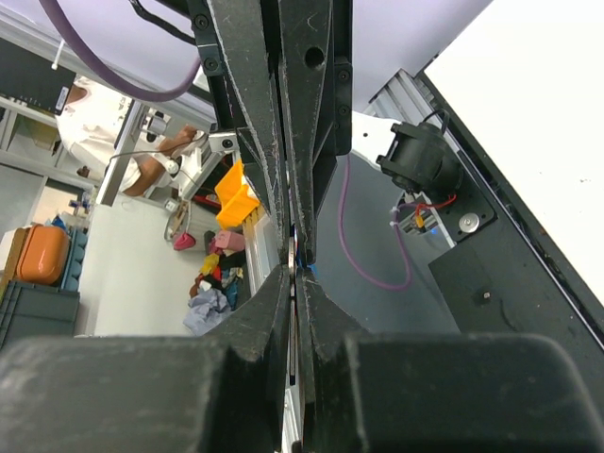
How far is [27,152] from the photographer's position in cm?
250.0

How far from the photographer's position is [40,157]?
8.363 feet

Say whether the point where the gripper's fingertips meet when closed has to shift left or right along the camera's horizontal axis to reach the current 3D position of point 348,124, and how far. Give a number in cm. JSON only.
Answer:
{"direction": "right", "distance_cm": 2.8}

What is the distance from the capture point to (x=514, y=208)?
0.50 metres

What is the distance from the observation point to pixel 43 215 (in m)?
2.52

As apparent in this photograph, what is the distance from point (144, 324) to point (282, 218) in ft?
7.83

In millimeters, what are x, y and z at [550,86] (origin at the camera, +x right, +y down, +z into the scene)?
(344, -191, 504)

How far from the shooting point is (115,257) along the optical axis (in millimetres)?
2414

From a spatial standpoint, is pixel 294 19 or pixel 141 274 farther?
pixel 141 274

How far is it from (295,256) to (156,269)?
8.566ft

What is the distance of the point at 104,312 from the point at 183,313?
491 mm

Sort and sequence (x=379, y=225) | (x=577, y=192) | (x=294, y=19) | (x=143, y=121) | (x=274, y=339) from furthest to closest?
1. (x=143, y=121)
2. (x=379, y=225)
3. (x=577, y=192)
4. (x=294, y=19)
5. (x=274, y=339)

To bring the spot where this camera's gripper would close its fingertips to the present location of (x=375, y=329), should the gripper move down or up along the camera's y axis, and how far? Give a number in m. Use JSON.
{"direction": "down", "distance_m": 0.154}

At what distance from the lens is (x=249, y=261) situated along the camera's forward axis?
985 millimetres

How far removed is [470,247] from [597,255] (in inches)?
5.78

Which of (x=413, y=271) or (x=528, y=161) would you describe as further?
(x=413, y=271)

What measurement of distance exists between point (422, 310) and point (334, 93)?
0.46 metres

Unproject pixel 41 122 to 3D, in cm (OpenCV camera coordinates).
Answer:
(-166.5, -66.2, 236.1)

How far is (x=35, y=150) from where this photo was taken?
2.52 metres

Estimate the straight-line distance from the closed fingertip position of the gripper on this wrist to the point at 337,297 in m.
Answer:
0.57

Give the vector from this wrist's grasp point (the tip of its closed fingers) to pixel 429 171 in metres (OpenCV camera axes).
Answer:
(0.175, -0.090, 0.343)

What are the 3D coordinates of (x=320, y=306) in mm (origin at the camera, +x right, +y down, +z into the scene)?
(5, 21, 98)

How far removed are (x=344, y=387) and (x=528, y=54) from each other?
0.67 meters

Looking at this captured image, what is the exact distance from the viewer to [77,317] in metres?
2.04

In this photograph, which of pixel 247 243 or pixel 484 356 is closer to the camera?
pixel 484 356

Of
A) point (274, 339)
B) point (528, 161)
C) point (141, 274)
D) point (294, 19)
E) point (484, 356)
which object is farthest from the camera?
point (141, 274)

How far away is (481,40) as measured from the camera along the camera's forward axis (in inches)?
24.27
